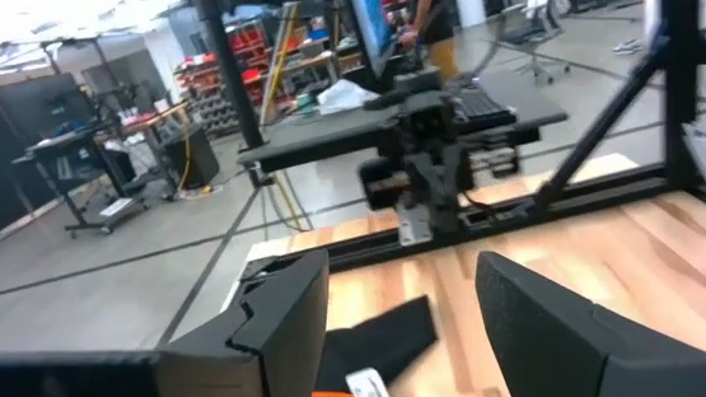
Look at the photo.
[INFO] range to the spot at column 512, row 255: 2.0 feet
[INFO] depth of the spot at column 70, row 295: 9.9 feet
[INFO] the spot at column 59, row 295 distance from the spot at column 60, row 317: 1.2 feet
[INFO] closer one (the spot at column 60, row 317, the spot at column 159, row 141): the spot at column 60, row 317
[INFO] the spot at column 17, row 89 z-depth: 12.9 feet
